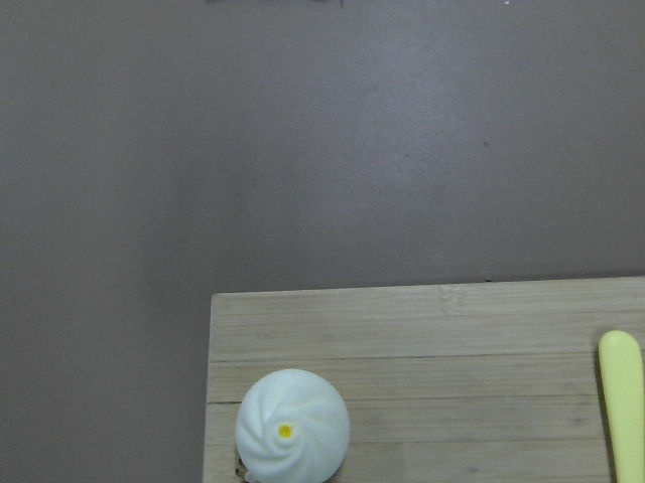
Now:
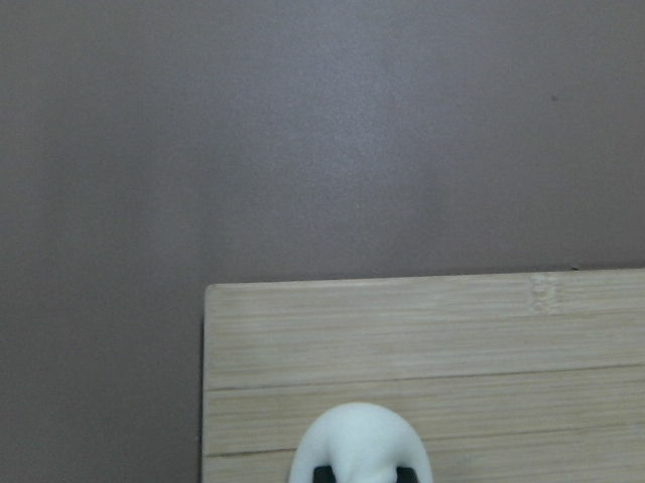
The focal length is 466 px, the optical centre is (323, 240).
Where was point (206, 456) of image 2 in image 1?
[207, 403]
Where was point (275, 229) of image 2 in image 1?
[263, 254]
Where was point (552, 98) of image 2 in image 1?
[484, 144]
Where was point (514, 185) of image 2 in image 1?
[444, 216]
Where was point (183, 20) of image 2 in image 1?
[205, 104]
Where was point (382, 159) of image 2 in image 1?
[342, 200]
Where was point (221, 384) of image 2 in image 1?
[218, 359]
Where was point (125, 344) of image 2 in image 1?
[164, 332]
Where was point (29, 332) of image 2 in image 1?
[107, 323]
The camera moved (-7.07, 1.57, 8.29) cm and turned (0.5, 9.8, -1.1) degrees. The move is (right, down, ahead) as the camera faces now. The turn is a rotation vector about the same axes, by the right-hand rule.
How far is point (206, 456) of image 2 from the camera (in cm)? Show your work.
Same point in image 1: (207, 403)
Lens distortion: small
Without the rotation = (207, 403) rotated by (-0.5, -9.8, 1.1) degrees = (114, 415)
Parallax in x = 114 - 206 = -92 px
Pixels from centre = 114 - 323 = -209 px
Depth = (focal length · move right - pixels from centre · move ahead) / parallax = (466 · (-7.07) - (-209) · 8.29) / (-92) = (-3294.62 - (-1732.61)) / (-92) = -1562.01 / (-92) = 17.0 cm
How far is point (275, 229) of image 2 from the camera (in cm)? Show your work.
Same point in image 1: (263, 254)
Lens distortion: small
Without the rotation = (263, 254) rotated by (-0.5, -9.8, 1.1) degrees = (179, 257)
Parallax in x = 179 - 275 = -96 px
Pixels from centre = 179 - 323 = -144 px
Depth = (focal length · move right - pixels from centre · move ahead) / parallax = (466 · (-7.07) - (-144) · 8.29) / (-96) = (-3294.62 - (-1193.76)) / (-96) = -2100.86 / (-96) = 21.9 cm
